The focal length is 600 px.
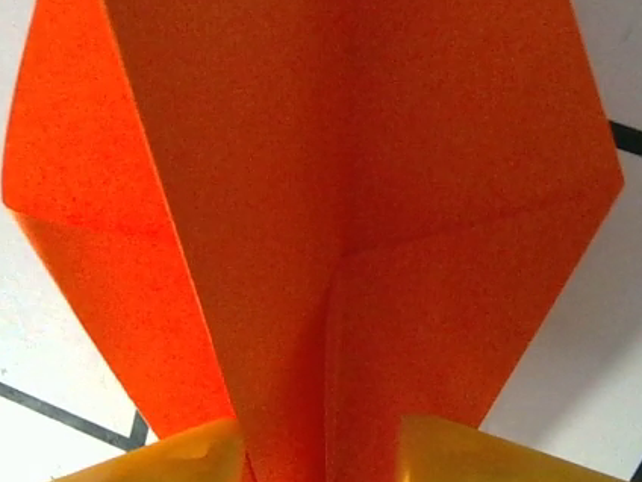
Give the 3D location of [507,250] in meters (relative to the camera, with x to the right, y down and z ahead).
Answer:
(0.028, 0.001, 0.091)

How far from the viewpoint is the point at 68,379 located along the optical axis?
13.8 centimetres

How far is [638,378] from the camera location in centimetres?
11.0

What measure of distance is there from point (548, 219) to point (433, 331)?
0.024m

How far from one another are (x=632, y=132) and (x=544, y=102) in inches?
0.88

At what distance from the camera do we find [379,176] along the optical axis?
0.093 metres

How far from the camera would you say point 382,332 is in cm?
9.5

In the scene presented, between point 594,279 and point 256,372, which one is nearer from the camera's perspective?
point 256,372

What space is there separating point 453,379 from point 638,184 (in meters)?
0.045

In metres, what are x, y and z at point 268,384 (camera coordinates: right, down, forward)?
(-0.007, 0.020, 0.083)

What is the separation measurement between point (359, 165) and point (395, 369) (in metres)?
0.032

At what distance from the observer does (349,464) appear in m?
0.096

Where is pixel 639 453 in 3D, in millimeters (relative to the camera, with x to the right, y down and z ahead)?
(60, 40, 115)

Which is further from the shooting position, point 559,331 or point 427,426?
point 559,331

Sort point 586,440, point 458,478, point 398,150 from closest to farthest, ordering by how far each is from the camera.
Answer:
point 458,478, point 398,150, point 586,440

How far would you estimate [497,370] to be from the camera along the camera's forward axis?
0.308 feet

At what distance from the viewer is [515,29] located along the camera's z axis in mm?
85

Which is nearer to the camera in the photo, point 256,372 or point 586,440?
point 256,372

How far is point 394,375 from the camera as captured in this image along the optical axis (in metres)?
0.095

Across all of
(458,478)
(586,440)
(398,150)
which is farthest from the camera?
(586,440)

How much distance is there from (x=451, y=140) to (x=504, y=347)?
0.033 metres

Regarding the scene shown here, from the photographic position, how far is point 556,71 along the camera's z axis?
8.6 cm
